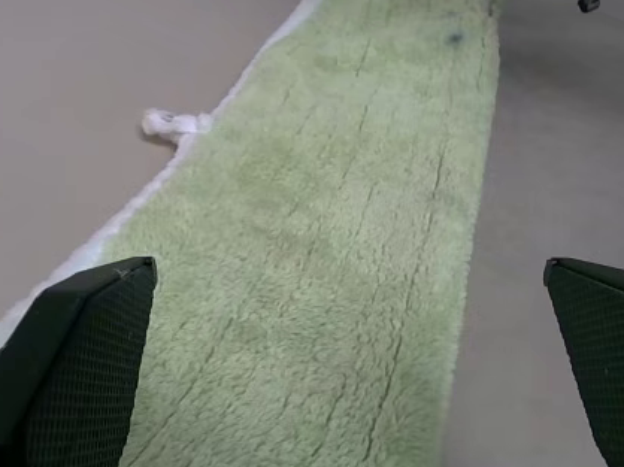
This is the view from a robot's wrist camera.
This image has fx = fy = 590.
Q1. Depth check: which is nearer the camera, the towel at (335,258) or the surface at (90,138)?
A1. The towel at (335,258).

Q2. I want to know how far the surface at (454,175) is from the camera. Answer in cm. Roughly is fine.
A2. Roughly 24 cm.

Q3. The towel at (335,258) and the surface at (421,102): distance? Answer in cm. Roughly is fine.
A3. Roughly 12 cm.

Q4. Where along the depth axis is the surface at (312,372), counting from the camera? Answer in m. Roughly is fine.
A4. Roughly 0.15 m.

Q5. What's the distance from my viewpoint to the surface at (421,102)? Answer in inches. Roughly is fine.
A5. Roughly 11 in.

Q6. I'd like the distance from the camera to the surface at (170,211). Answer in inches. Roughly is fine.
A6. Roughly 8 in.

